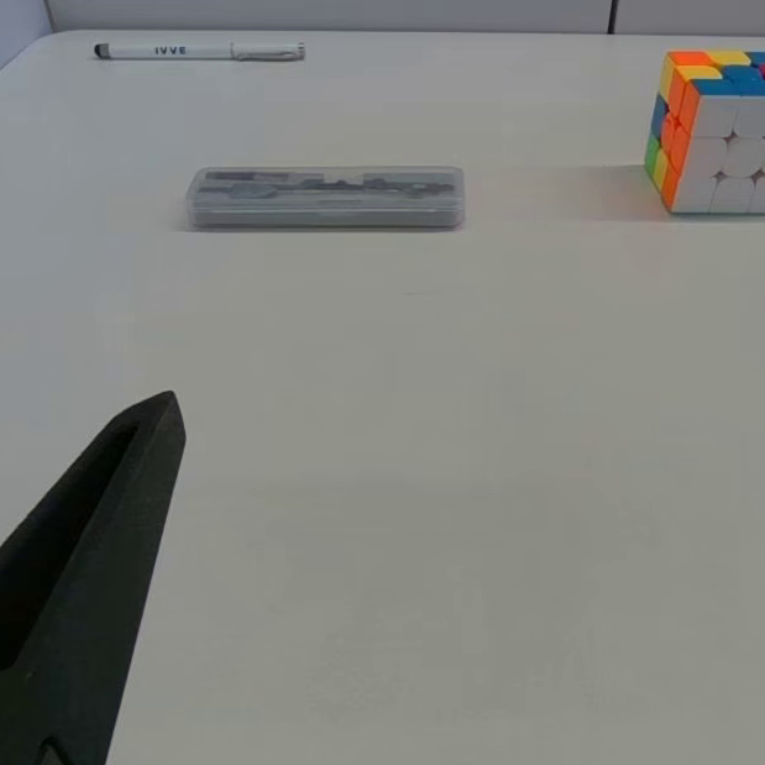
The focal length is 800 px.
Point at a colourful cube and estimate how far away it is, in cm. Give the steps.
Pixel: (738, 105)
Edges: (734, 51), (734, 211)
Size in the image = 211 - 51 = 160 px
True size ~ 7.3 cm
Distance from the camera = focal length * true size / size in the image = 800 * 7.3 / 160 = 36.5 cm
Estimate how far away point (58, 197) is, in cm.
38.7
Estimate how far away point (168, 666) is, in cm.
19.7
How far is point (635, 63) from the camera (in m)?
0.534
